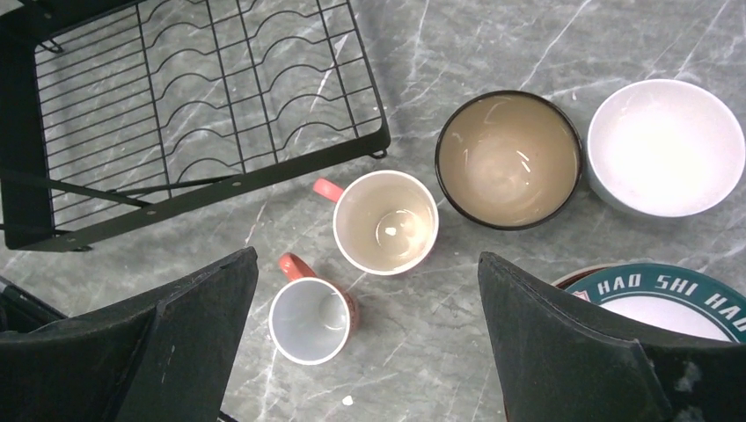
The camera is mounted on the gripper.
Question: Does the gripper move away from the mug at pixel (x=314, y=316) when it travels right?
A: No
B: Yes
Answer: B

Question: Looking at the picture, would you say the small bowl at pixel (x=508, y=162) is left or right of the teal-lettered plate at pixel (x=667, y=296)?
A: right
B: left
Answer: B

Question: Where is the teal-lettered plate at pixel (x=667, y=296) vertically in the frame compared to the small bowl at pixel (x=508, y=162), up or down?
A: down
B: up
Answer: A

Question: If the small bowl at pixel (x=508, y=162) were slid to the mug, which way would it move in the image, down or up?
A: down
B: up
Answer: A

